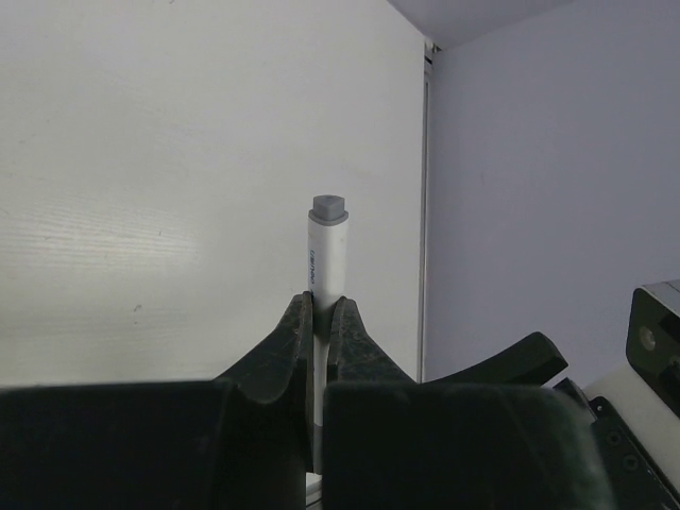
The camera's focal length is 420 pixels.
From this vantage point, how far off is the rail seen at x=425, y=213? A rough figure will do. -> Somewhere near 744 mm.
Find the distance between the white pen seen at x=325, y=260 and the camera. A rough figure will do. -> It's 133 mm away.
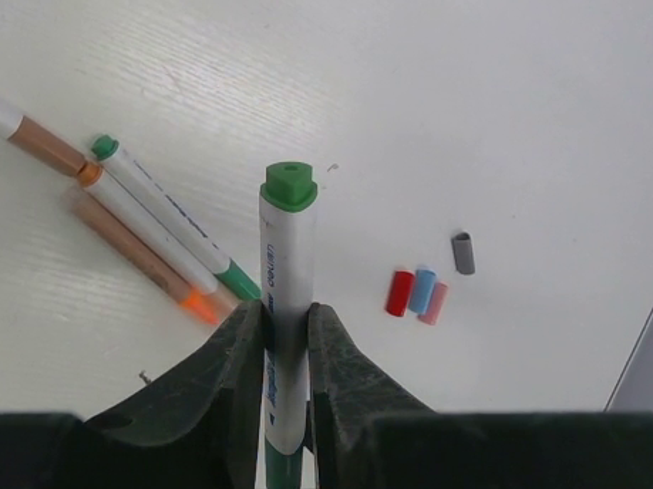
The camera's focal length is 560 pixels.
From this vantage point, how far off is the white pen barrel seen at x=288, y=276? A rough figure will do. -> Somewhere near 129 mm.
Find the distance between the point at x=316, y=53 and the camera. A rough figure will do. -> It's 300 mm away.
